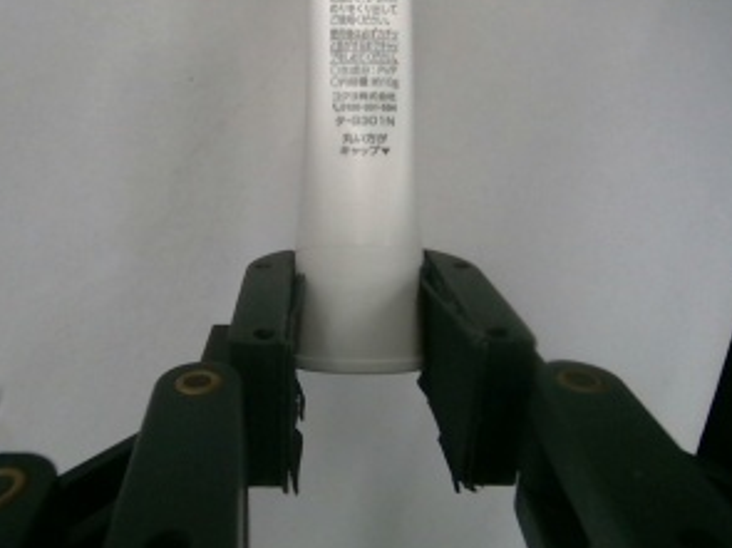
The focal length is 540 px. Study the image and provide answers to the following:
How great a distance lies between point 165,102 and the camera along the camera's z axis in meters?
0.149

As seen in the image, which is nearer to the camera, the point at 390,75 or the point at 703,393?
the point at 390,75

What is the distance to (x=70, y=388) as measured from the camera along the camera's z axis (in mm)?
134

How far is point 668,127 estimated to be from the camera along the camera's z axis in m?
0.184

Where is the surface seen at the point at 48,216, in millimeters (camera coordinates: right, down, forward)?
(-87, -16, 138)

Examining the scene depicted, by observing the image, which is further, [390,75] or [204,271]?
[204,271]

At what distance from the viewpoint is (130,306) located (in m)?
0.140

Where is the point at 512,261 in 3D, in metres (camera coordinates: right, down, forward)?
(0.043, -0.004, 0.167)

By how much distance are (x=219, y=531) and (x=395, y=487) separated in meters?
0.111

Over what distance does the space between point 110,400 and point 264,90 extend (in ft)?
0.321

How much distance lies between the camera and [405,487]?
0.498 ft

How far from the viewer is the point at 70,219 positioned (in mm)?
139

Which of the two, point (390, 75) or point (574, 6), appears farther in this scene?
point (574, 6)

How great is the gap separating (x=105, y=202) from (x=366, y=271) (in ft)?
0.318

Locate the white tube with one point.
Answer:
(356,164)

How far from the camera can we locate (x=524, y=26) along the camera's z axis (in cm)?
17.8

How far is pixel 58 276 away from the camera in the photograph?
0.449 ft

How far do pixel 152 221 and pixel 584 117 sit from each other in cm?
13.7

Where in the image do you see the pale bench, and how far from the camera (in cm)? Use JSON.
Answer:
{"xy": [26, 154], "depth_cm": 13.8}
